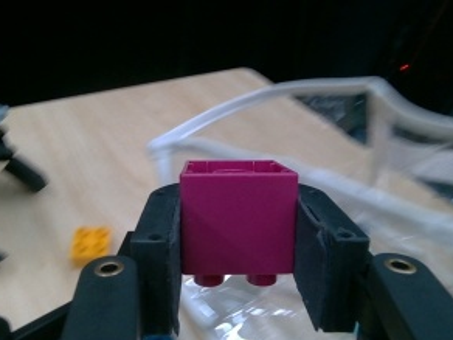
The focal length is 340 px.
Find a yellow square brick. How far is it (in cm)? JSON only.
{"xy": [90, 246], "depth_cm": 29.5}
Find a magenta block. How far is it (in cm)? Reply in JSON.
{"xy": [238, 193], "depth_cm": 9.2}
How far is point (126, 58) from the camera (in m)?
1.363
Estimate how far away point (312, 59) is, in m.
1.536
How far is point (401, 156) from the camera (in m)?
0.262
